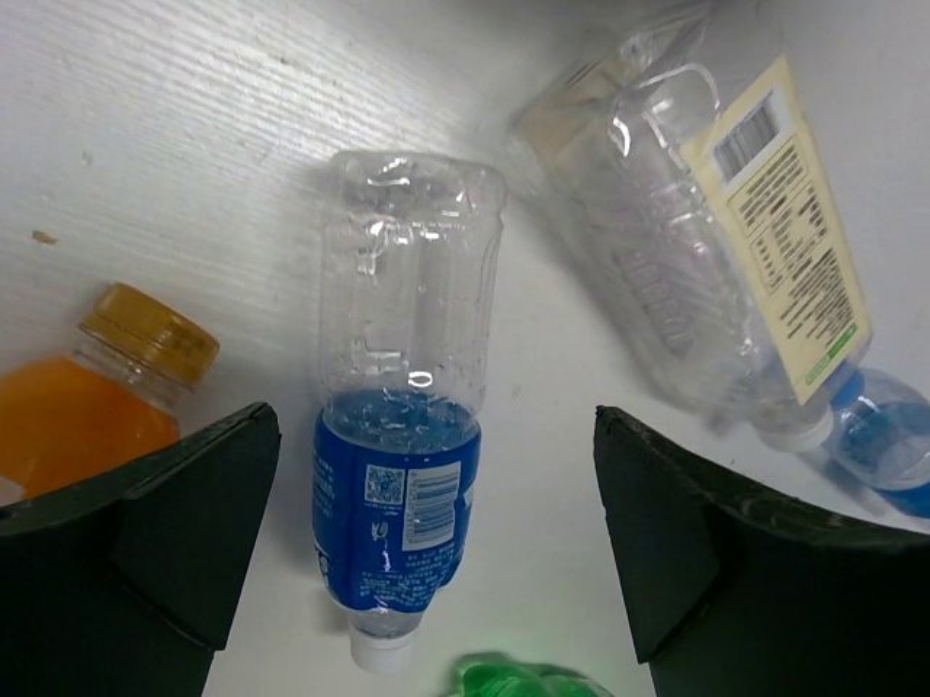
[request] Which is closer, the white QR code at pixel (382, 479) or the orange bottle at pixel (85, 413), to the gripper fingertips?
[reply] The white QR code
[request] Along the approach direction, how far must the gripper still advance to reach the small blue-label bottle at pixel (411, 225)?
[reply] 109 millimeters
[request] sideways move needed to align with the barcode at pixel (430, 490)?
[reply] 3 millimeters left
[request] Estimate the left/right move needed to align the gripper with the small blue-label bottle at pixel (411, 225).
[reply] 13 millimeters left
[request] Teleop check — nudging the hand 18 millimeters forward, would it still be short of the barcode at pixel (430, 490)? (yes/no)
[reply] No
